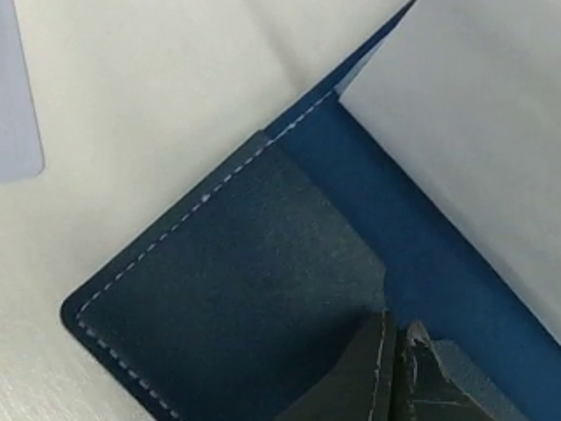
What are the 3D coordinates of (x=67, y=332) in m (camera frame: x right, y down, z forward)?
(-0.046, 0.027, 0.157)

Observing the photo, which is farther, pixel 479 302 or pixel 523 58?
pixel 479 302

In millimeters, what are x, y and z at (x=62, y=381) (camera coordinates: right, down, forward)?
(-47, 38, 157)

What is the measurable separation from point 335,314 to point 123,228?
5.1cm

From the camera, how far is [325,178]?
6.03 inches

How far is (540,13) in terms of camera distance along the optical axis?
0.377ft

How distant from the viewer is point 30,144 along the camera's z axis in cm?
16.0

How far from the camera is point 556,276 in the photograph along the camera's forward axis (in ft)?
0.45

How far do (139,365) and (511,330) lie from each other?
0.271 ft

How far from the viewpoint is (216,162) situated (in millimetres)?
160

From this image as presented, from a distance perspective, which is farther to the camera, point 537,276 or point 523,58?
point 537,276

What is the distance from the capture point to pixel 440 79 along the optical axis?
0.13 metres

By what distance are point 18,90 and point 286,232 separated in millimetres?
66

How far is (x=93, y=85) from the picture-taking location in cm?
16.1

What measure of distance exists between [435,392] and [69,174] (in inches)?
3.88

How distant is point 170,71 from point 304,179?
4.0 cm

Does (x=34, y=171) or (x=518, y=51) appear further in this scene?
(x=34, y=171)

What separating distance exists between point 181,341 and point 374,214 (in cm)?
5.0

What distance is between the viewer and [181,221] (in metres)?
0.15

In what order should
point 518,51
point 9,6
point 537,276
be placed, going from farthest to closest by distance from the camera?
1. point 9,6
2. point 537,276
3. point 518,51

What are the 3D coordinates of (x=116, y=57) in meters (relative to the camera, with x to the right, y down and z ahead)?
(-0.036, -0.034, 0.161)

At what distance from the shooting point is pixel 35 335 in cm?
15.7

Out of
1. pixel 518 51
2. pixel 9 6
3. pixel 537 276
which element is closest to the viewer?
pixel 518 51
